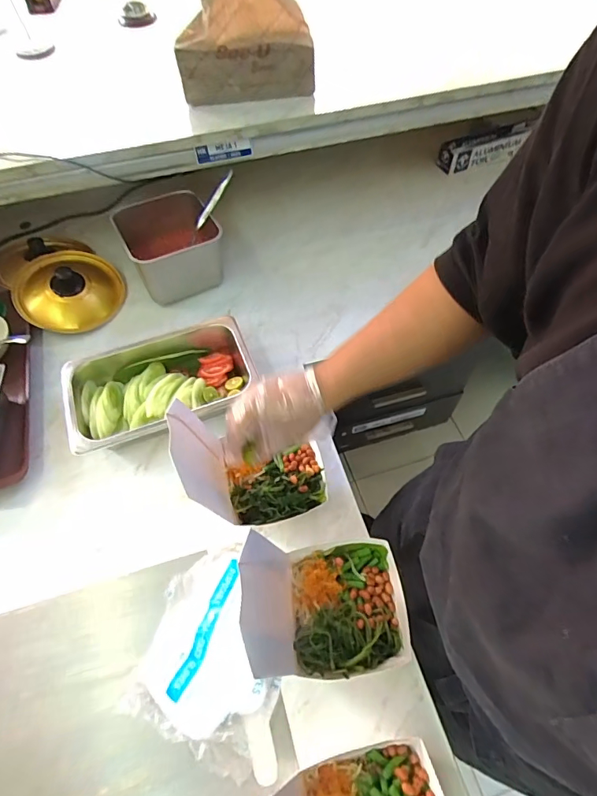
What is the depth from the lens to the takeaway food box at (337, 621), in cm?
45.5
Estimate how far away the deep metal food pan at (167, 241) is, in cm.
78.3
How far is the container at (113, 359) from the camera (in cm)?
65.8
